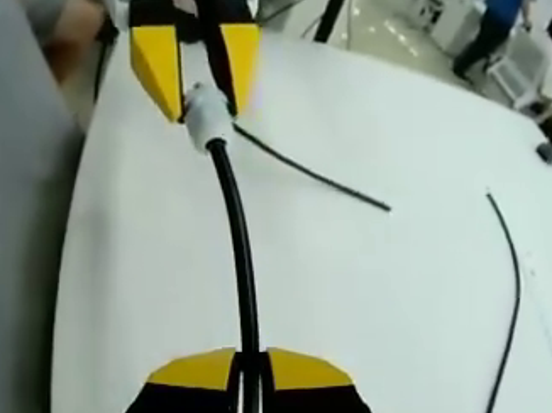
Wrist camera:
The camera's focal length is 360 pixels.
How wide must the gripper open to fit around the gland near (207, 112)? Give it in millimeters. I'd estimate 19 mm.
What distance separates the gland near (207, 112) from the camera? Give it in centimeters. The camera is 15.3 cm from the gland near (207, 112).
